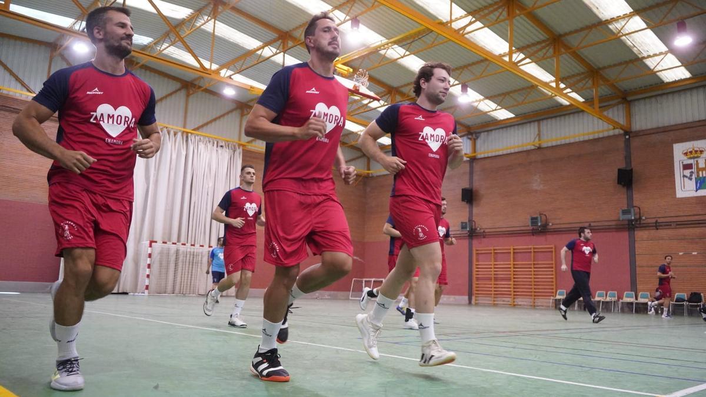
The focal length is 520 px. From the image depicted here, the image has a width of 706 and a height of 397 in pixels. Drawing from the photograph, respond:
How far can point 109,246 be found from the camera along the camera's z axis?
9.84ft

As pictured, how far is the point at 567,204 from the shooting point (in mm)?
21453

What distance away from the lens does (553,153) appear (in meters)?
22.2

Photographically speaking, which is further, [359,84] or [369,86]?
[369,86]

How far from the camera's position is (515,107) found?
22797 millimetres

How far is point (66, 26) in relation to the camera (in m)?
18.0

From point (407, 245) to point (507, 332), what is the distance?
4322mm

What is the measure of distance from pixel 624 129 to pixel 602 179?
6.85 ft

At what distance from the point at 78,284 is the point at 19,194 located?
18542 mm

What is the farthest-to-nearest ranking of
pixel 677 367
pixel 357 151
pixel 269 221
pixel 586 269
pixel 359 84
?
pixel 357 151
pixel 359 84
pixel 586 269
pixel 677 367
pixel 269 221

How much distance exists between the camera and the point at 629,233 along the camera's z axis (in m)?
19.6

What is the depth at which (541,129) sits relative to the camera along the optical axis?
22.9 metres

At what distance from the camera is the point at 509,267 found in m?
22.8

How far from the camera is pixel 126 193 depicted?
125 inches

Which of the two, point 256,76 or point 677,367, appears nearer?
point 677,367

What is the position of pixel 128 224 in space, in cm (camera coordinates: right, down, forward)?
(-137, 16, 318)

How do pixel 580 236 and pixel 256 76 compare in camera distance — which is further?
pixel 256 76

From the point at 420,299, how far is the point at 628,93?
20101mm

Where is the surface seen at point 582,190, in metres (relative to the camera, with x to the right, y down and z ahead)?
(9.32, -0.33, 21.16)

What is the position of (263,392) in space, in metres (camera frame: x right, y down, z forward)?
(-0.47, 1.01, 2.72)

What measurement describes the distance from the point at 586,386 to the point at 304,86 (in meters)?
2.59

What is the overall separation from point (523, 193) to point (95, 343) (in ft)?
68.4

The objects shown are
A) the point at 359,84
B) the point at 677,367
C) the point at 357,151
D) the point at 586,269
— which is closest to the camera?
the point at 677,367
